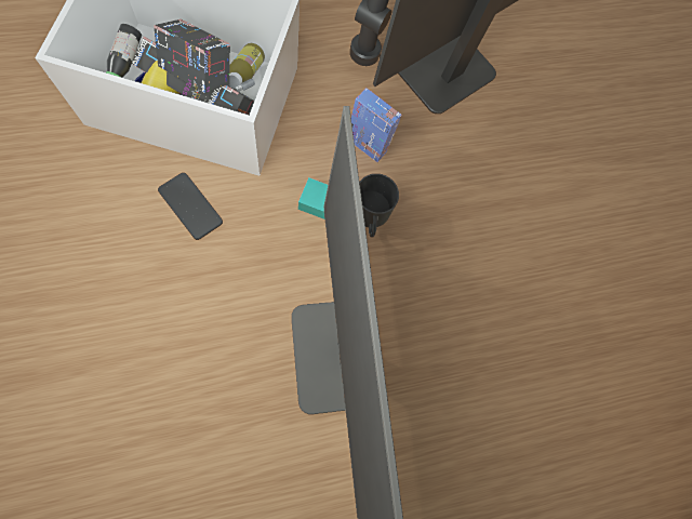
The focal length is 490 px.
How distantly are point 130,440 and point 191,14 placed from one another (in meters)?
0.901

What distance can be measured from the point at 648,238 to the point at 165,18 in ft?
4.077

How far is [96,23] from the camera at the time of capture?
99.3 centimetres

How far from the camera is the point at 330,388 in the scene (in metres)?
0.970

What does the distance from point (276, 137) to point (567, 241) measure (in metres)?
0.718

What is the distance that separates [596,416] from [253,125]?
3.010 feet

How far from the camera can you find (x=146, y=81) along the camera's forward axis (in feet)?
3.171

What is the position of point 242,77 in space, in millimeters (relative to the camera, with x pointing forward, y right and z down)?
(1043, -222, -391)

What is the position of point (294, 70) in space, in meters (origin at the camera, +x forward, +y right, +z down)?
(1.150, -0.121, -0.446)

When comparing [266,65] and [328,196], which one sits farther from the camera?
[266,65]

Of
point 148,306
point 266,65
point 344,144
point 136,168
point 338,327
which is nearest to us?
point 344,144

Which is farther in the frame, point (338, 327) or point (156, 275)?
point (156, 275)

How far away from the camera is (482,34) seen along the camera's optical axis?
107.8 cm

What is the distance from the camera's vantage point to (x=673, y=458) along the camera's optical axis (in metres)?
1.024

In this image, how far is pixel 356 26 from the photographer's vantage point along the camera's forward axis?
1231 millimetres

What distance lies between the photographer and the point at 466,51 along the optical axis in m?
1.103

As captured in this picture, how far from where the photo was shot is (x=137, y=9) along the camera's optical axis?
110.8 centimetres
